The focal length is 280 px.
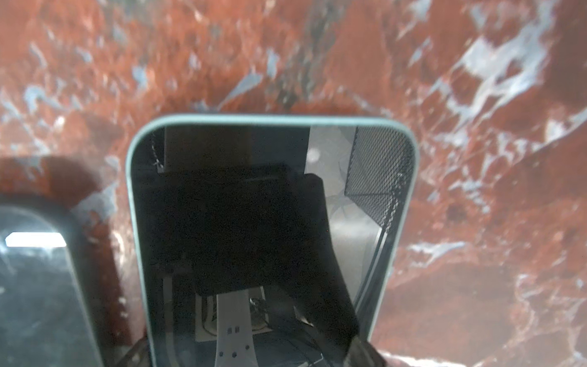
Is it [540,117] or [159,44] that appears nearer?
[159,44]

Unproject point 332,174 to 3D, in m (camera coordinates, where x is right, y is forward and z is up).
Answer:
(0.010, 0.084, 0.002)

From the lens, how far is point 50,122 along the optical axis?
0.059 meters

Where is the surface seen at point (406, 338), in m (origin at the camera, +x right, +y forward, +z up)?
(0.043, 0.119, -0.057)

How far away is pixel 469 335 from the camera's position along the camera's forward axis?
12.8cm

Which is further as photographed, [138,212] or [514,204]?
[514,204]

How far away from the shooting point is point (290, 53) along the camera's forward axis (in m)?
0.070

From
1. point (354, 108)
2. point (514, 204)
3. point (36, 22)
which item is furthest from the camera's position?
point (514, 204)

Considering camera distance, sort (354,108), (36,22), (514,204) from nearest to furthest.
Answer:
(36,22) → (354,108) → (514,204)

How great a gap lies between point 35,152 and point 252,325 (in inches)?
3.06

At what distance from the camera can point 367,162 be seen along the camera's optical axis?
0.086m

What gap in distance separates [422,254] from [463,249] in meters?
0.015

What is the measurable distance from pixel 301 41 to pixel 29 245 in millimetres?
79

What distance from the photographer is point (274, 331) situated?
94 millimetres

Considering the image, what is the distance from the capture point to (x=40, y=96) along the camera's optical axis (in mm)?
57

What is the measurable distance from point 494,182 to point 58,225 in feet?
0.413

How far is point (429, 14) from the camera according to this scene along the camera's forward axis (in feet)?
0.253

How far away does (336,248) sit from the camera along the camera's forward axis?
0.093 meters

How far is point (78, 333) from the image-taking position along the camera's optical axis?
0.224ft

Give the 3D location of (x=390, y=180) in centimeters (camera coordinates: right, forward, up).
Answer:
(2.8, 9.1, 0.1)

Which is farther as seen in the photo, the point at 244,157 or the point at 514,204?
the point at 514,204

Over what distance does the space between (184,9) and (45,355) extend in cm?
9.4

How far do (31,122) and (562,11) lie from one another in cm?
13.7
